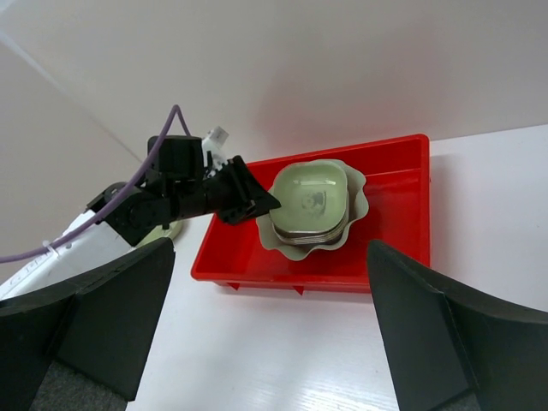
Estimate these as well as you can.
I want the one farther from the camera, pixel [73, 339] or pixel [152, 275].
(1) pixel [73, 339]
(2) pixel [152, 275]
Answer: (2)
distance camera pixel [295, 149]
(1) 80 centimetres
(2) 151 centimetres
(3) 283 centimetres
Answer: (1)
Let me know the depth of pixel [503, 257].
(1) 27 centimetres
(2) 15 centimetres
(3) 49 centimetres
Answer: (3)
